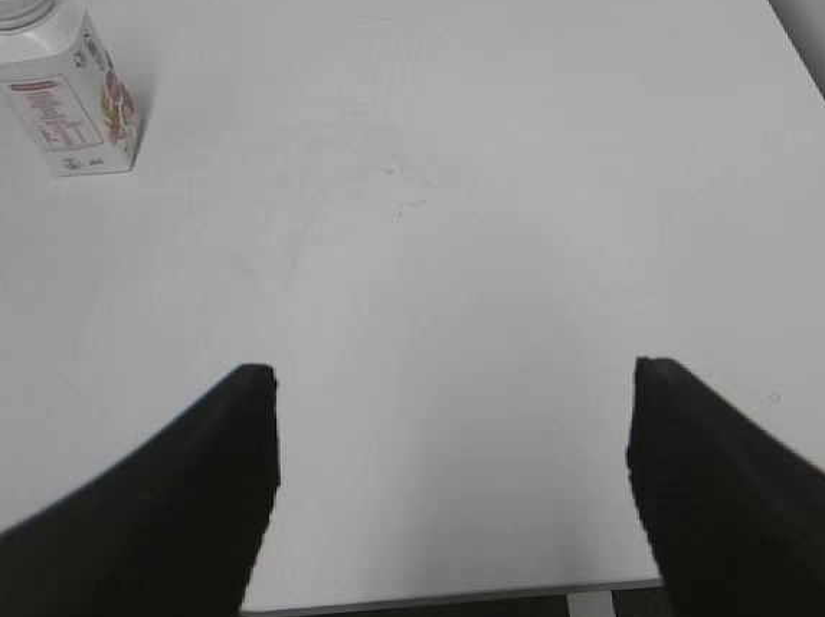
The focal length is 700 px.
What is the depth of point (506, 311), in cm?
40.5
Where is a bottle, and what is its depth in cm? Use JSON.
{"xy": [69, 97], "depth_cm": 41.3}
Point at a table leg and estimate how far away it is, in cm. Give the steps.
Position in the image: (591, 614)
Opposite edges: (569, 616), (613, 613)
Apparent span = √((613 − 569)² + (616 − 613)²) = 44 px
Actual span ≈ 2.0 cm
Distance from the camera = focal length × actual span / apparent span = 700 × 2.0 / 44 = 31.8 cm
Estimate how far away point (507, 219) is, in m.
0.446
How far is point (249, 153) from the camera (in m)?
0.481
